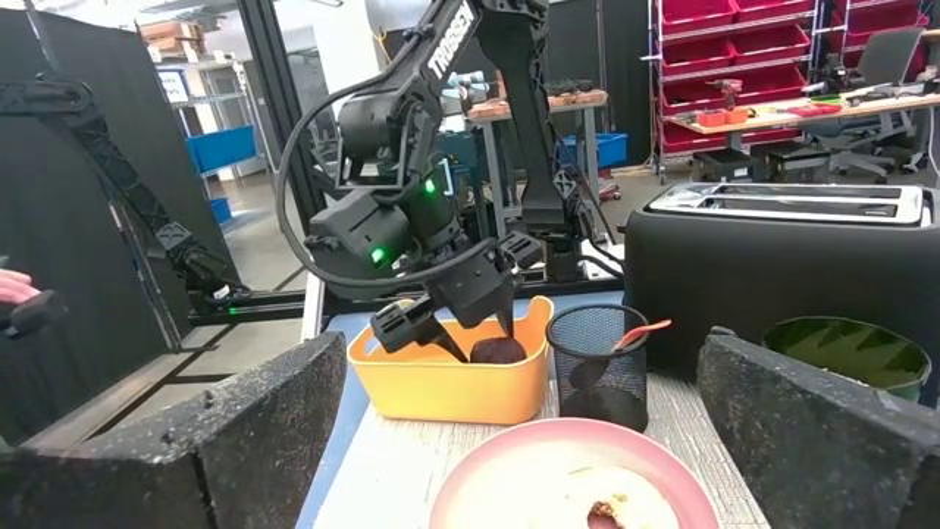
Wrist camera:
[request] For the hand to aim right at the plate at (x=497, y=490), up or down according to its camera?
[reply] down
[request] sideways move needed to align with the orange-tipped handle in cm?
[reply] 10.6 centimeters right
[request] With 8 centimeters more along my pointing direction, would I still be short of the plate?
[reply] yes
[request] How far must I push the gripper forward so the fingertips line up with the orange-tipped handle in cm?
[reply] 20.0 centimeters
